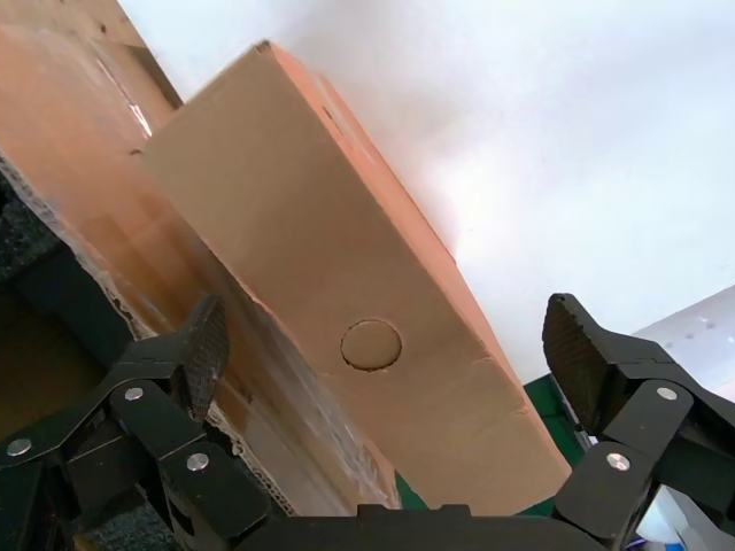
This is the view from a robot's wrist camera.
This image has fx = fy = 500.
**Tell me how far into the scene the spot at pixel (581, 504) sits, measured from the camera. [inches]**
3.0

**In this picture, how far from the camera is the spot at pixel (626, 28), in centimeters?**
33.2

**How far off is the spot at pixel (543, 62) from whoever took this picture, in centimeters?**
33.8

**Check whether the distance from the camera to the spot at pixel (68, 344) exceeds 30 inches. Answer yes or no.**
no

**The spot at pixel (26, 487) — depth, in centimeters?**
8.0

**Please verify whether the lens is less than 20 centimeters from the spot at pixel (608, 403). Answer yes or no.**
yes

